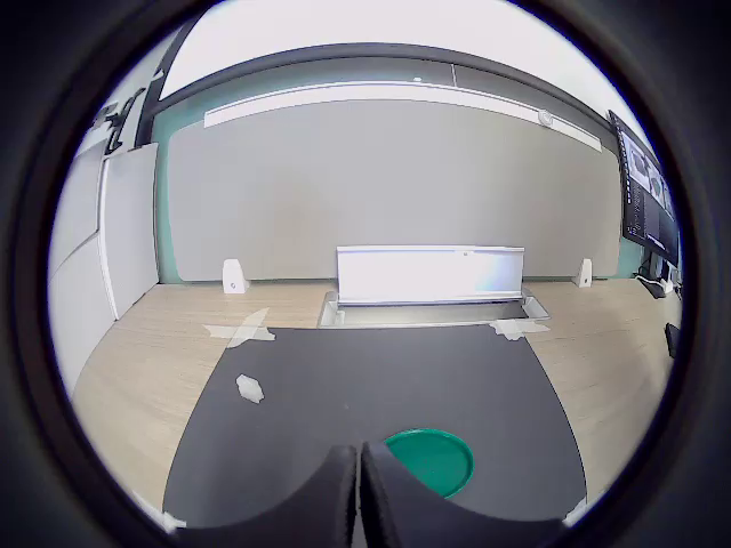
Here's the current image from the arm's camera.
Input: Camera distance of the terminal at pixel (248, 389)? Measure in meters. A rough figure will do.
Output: 0.31 meters
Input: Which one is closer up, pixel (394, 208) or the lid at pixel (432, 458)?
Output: the lid at pixel (432, 458)
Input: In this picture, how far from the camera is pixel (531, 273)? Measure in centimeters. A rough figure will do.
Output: 52 centimeters
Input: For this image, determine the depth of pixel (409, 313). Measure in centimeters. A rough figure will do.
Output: 48 centimeters
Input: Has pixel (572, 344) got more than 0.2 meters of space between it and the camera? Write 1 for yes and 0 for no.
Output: 1
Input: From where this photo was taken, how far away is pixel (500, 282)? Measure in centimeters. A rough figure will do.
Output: 50 centimeters
